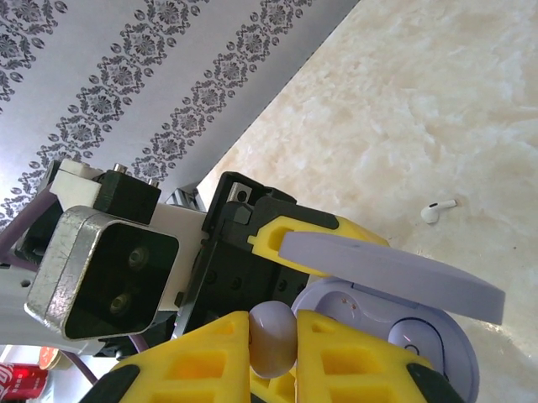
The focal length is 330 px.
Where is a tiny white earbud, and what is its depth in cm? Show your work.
Location: (271, 319)
Opposite edges: (273, 301), (273, 377)
Apparent size = 377 - 301 = 76 px
Real size ≈ 1.9 cm
Depth = focal length · real size / apparent size = 330 · 1.9 / 76 = 8.2 cm
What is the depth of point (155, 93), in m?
0.552
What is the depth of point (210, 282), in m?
0.155
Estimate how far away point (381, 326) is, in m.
0.102
